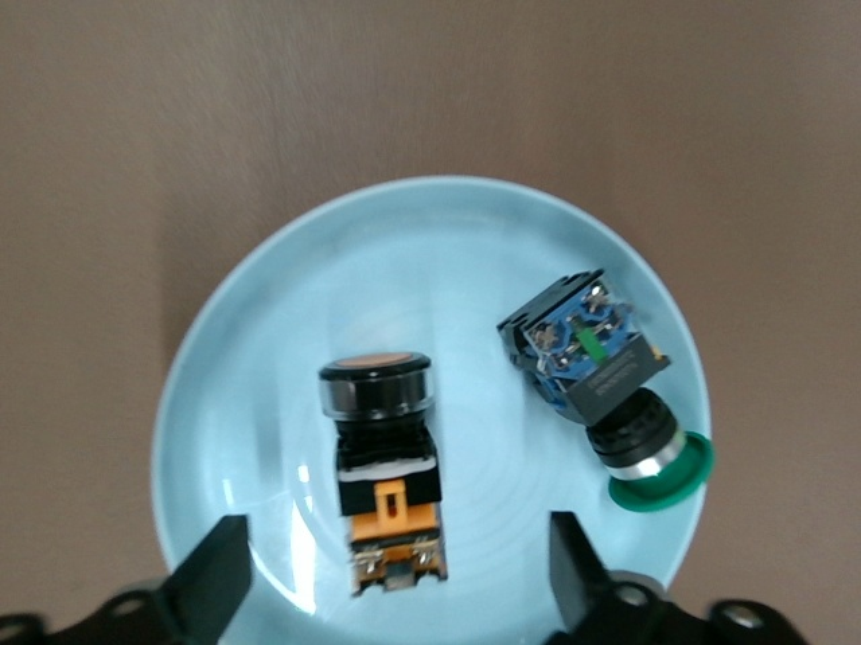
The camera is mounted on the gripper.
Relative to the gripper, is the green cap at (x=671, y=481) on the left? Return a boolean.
False
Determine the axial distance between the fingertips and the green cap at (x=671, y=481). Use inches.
About 0.4 in
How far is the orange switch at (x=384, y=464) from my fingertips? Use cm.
About 2.8 cm
